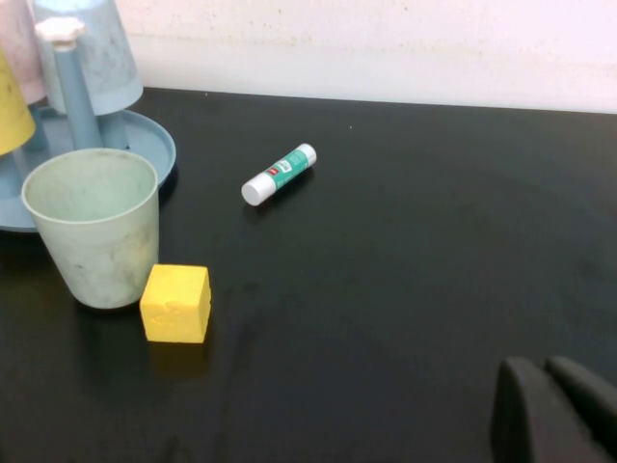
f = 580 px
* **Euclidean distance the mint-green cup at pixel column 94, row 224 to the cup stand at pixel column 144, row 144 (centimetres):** 21.7
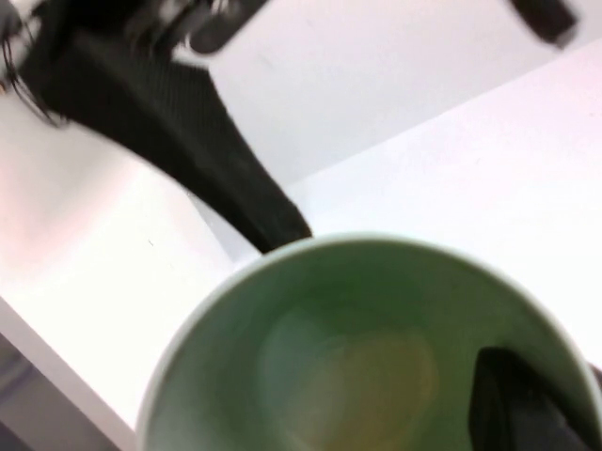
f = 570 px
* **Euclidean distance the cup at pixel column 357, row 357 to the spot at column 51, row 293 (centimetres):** 56.9
